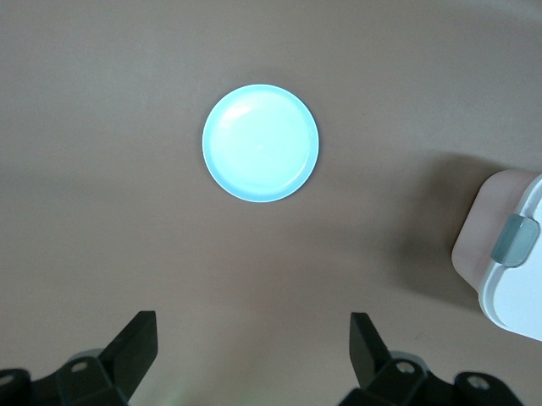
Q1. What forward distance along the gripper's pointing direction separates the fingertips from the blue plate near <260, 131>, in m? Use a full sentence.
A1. Measured along the approach axis, the fingertips are short of the blue plate near <260, 131> by 0.376 m.

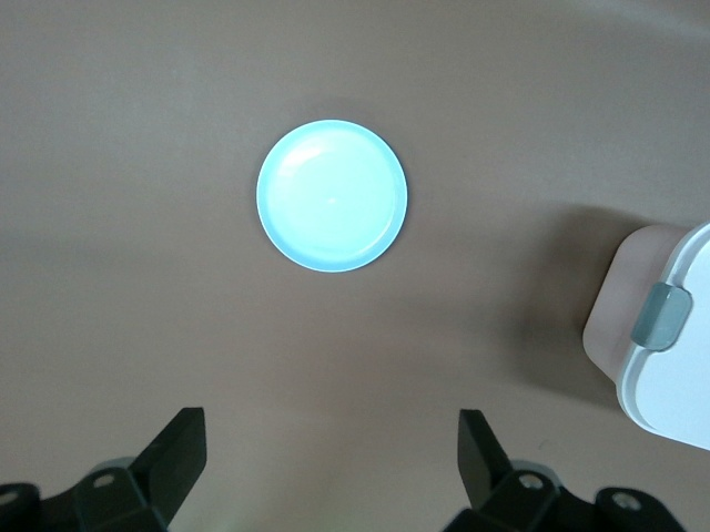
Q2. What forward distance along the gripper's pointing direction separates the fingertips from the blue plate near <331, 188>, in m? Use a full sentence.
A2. Measured along the approach axis, the fingertips are short of the blue plate near <331, 188> by 0.384 m.

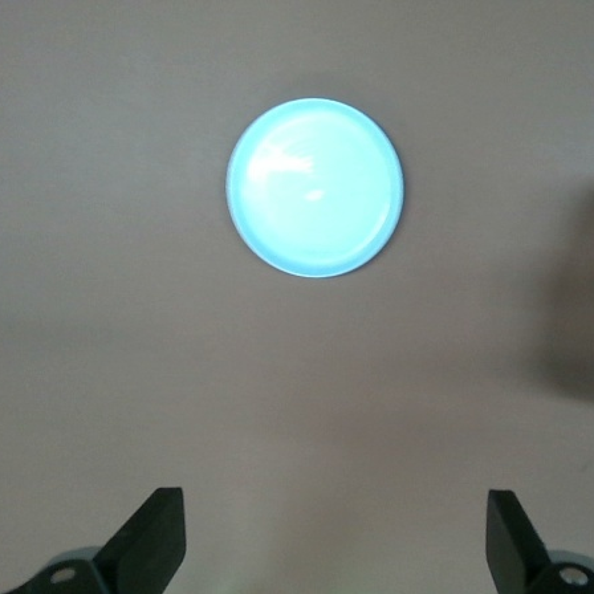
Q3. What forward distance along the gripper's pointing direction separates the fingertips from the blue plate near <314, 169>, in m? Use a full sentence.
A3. Measured along the approach axis, the fingertips are short of the blue plate near <314, 169> by 0.404 m.

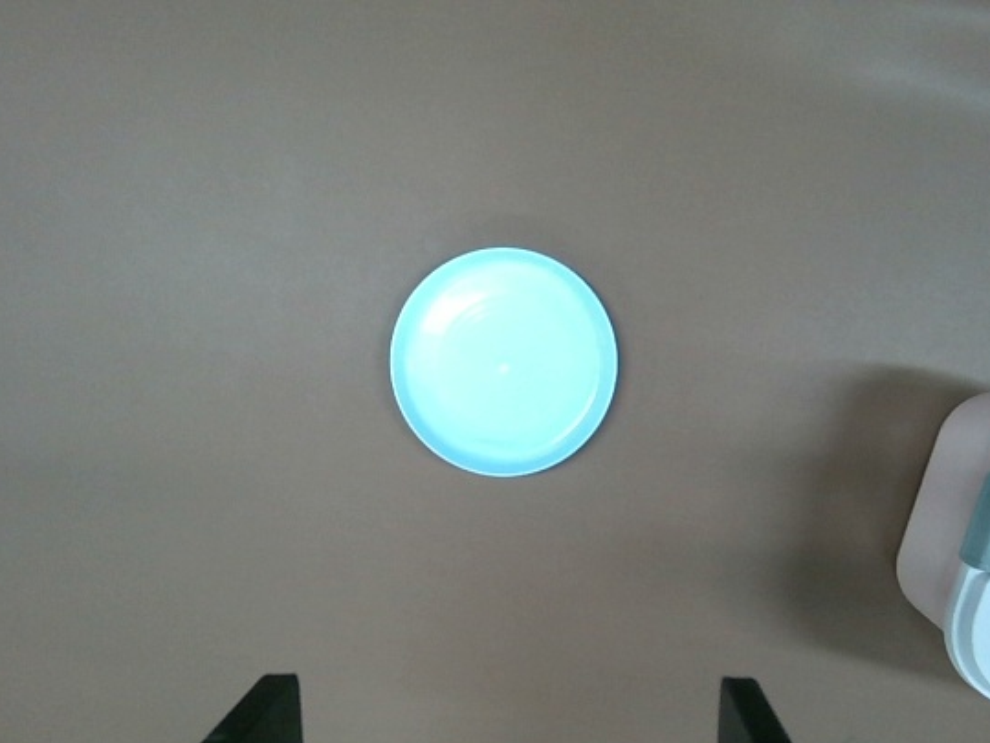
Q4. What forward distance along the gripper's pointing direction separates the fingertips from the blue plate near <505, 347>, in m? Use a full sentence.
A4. Measured along the approach axis, the fingertips are short of the blue plate near <505, 347> by 0.434 m.

